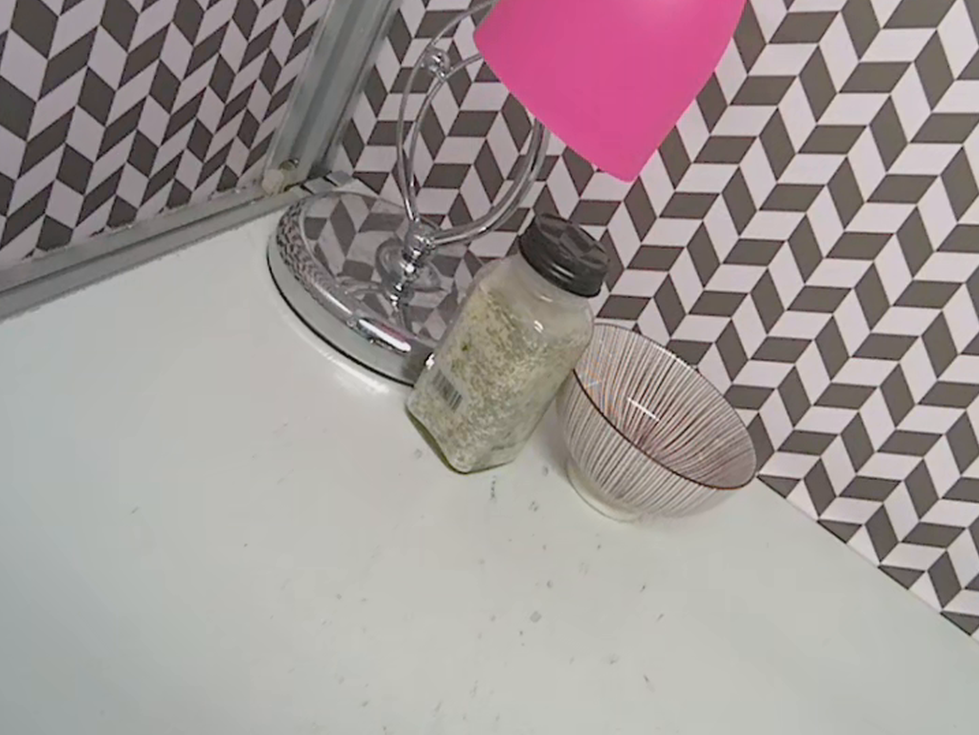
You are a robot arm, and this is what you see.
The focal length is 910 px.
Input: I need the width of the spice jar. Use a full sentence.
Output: A grasp on the spice jar requires a jaw opening of about 5.7 centimetres.
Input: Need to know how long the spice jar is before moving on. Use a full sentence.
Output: Judging from the image, the spice jar is about 12.0 centimetres long.
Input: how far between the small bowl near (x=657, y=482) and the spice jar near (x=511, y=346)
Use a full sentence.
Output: The small bowl near (x=657, y=482) and the spice jar near (x=511, y=346) sit about 9.3 centimetres from each other.
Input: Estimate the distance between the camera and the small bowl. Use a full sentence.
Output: The range from the camera to the small bowl is 43.1 centimetres.
